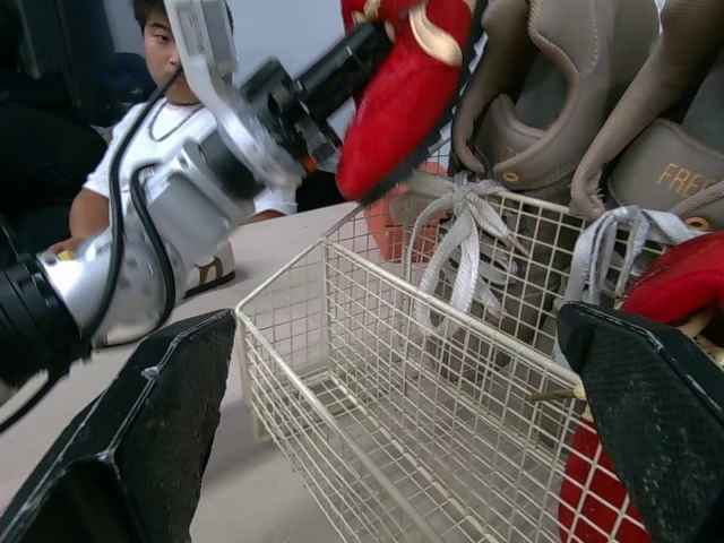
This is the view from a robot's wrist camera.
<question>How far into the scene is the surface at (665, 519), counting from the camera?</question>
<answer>6.7 centimetres</answer>
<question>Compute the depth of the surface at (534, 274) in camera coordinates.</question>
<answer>24.7 centimetres</answer>
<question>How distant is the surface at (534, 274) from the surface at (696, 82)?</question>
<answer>11.3 centimetres</answer>
